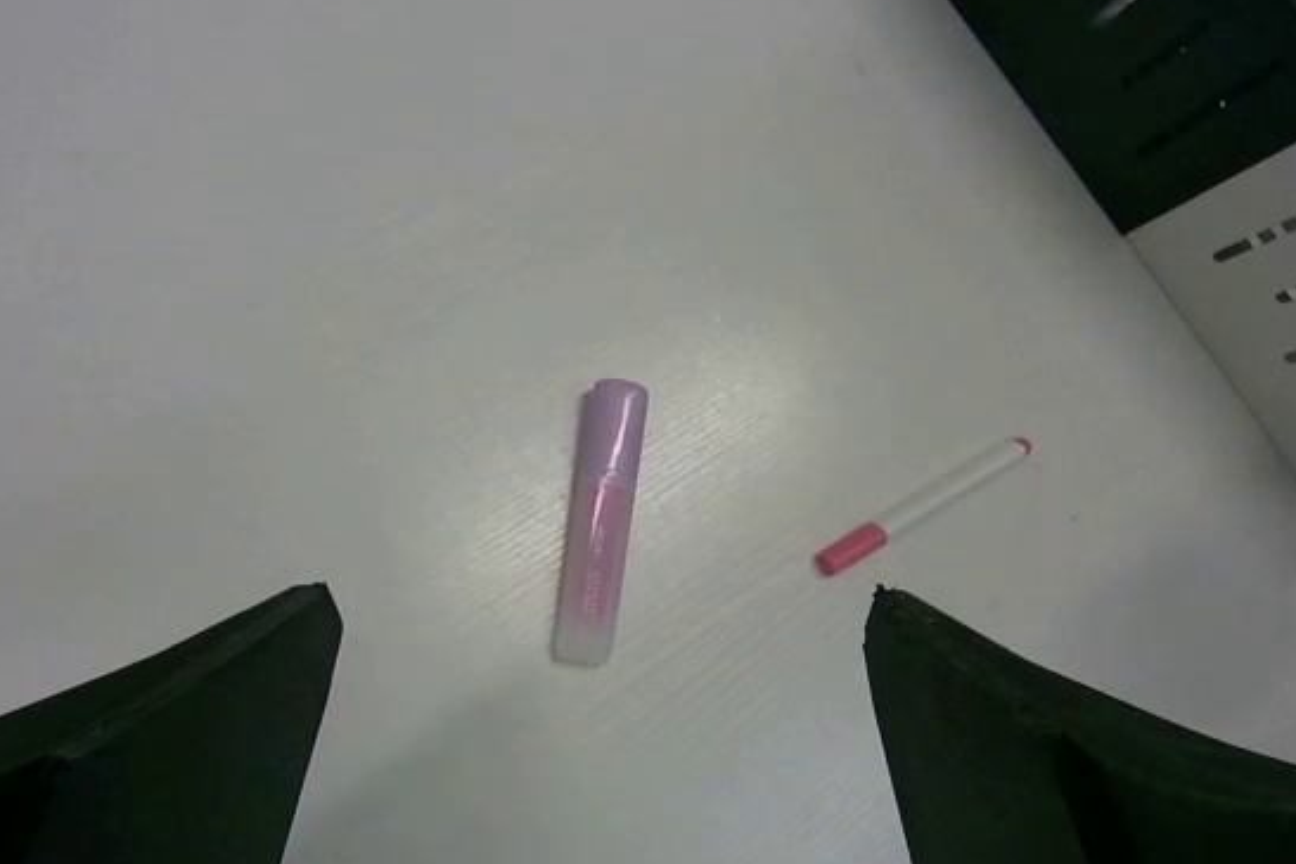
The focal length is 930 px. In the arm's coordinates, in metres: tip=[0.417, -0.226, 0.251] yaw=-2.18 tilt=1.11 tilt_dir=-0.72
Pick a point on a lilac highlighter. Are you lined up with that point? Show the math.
Lilac highlighter: at (612, 432)
Spot straight below the gripper: (484, 666)
Gap right in the picture ≈ 0.049 m
Gap up in the picture ≈ 0.096 m
Picture right, in the arm's axes = (cos(yaw), sin(yaw)) = (cos(-2.18), sin(-2.18)) = (-0.572, -0.820)
Picture up, in the arm's axes = (-sin(yaw), cos(yaw)) = (0.820, -0.572)
Move = gap right * picture right + gap up * picture up = 0.049 * (-0.572, -0.820) + 0.096 * (0.820, -0.572) = (0.051, -0.095) m
Goal = tip + move = (0.417, -0.226) + (0.051, -0.095) = (0.468, -0.321) m
Distance to move = sqrt(0.051^2 + (-0.095)^2) = 0.108 m
Lined up (within 0.02 m)? 0.108 >= 0.02, so no
